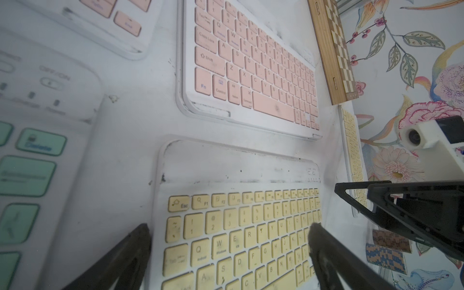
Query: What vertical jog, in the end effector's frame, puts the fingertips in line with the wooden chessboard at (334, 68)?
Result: 6.1 cm up
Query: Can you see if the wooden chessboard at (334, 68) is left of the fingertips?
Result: Nope
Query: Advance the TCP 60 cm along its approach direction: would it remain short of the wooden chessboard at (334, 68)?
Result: Nope
